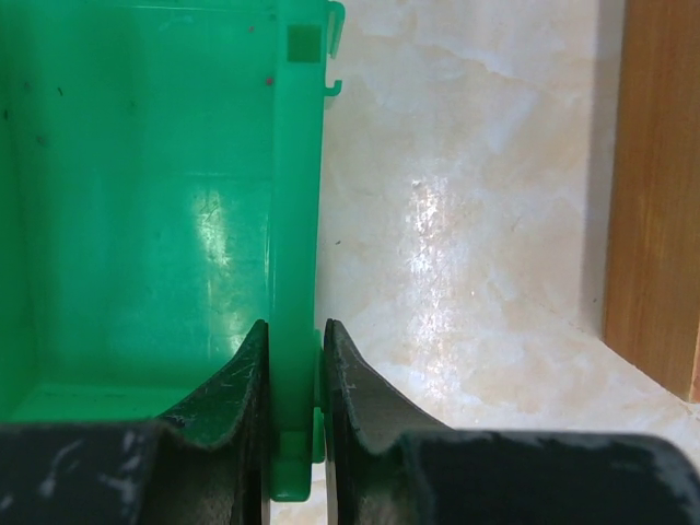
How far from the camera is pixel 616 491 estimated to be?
3.2 centimetres

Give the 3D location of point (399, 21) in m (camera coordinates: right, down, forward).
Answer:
(0.017, -0.083, 0.164)

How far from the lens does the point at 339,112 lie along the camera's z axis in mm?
170

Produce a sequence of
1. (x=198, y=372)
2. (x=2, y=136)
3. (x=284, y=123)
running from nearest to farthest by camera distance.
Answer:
1. (x=284, y=123)
2. (x=2, y=136)
3. (x=198, y=372)

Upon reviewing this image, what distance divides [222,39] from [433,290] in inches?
4.71

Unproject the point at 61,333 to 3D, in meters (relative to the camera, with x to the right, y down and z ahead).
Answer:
(-0.114, 0.028, 0.178)

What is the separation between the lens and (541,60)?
0.170m

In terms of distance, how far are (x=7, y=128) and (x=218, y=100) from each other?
0.075m

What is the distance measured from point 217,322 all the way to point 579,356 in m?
0.147

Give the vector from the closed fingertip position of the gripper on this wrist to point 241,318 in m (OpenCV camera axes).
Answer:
(-0.028, 0.000, 0.034)

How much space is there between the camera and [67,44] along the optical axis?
0.155 meters

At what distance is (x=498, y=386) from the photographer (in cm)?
20.0

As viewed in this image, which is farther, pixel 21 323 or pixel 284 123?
pixel 21 323

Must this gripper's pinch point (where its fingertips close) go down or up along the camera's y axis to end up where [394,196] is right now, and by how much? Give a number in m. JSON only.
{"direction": "up", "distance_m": 0.046}

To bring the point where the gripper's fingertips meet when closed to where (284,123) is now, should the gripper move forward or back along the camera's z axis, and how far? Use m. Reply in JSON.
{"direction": "back", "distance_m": 0.051}

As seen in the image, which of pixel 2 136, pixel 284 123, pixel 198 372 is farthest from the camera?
pixel 198 372

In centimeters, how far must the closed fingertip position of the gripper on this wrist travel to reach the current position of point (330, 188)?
5.7

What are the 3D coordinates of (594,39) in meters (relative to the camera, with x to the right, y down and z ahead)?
(0.084, -0.077, 0.170)

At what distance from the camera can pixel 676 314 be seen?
0.153 metres

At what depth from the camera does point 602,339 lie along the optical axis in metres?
0.197

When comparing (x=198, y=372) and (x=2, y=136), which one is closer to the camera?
(x=2, y=136)

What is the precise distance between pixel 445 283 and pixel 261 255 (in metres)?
0.072

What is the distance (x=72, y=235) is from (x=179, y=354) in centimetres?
6.1

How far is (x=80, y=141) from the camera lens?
0.163 meters

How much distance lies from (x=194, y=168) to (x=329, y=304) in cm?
7.3

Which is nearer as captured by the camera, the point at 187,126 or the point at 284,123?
the point at 284,123

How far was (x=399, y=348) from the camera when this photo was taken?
0.634 feet
